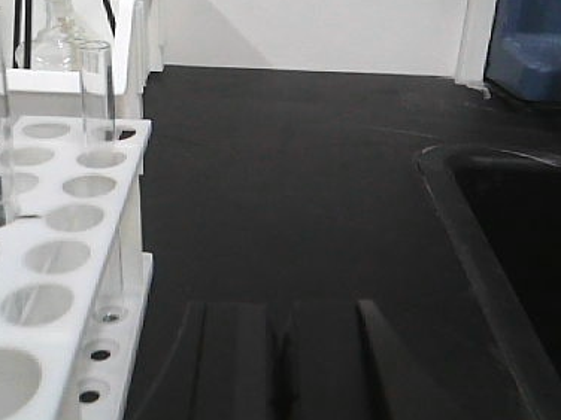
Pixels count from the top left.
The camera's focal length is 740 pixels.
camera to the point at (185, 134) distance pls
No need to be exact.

0.62 meters.

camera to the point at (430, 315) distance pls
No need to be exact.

0.42 meters.

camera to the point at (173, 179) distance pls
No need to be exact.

0.55 meters.

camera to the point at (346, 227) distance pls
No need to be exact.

0.50 meters.

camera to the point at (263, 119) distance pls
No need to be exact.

0.66 meters.

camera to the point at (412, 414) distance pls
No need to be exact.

0.08 meters.

